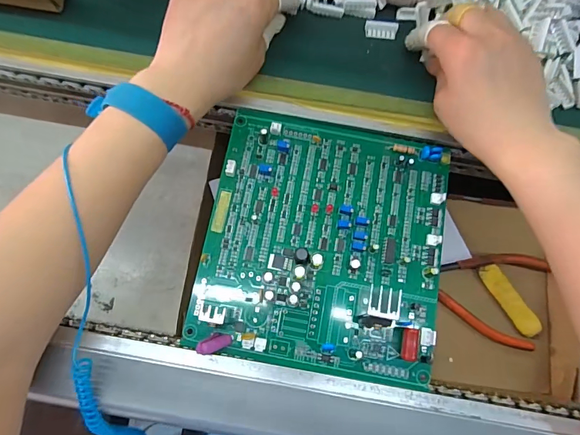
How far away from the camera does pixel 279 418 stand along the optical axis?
0.255 meters

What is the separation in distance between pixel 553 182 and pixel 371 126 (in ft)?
0.441

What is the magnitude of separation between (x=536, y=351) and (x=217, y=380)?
31.3cm

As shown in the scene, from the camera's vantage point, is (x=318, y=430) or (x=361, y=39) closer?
(x=318, y=430)

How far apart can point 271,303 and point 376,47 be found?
0.231m

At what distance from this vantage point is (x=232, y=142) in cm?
31.6

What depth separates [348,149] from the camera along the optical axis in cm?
31.6

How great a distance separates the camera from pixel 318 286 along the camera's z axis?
288 millimetres

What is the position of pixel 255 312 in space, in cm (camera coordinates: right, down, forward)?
(-2.5, 6.9, 28.3)

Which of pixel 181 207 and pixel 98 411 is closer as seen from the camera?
pixel 98 411

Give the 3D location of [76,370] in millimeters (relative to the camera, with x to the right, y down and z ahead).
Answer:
(-133, 95, 242)

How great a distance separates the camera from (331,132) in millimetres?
319

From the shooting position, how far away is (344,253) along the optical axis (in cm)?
29.5

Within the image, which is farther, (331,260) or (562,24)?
(562,24)

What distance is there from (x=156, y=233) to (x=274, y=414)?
0.221 m

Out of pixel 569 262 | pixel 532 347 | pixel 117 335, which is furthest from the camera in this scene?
pixel 532 347

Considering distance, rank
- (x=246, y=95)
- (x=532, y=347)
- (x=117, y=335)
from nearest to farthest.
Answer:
(x=117, y=335)
(x=246, y=95)
(x=532, y=347)

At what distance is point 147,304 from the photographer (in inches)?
14.94

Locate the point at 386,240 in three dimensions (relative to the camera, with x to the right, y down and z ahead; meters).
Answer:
(0.074, 0.017, 0.298)

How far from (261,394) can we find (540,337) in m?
0.291

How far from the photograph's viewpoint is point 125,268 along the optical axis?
1.278 ft

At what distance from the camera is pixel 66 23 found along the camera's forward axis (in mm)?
342

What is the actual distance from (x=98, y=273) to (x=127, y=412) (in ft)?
0.549
